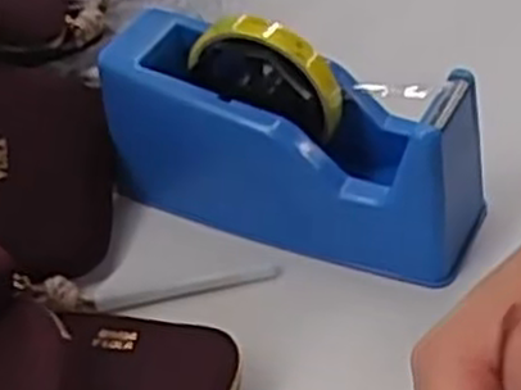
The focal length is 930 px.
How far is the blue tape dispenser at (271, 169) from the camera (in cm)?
48.9
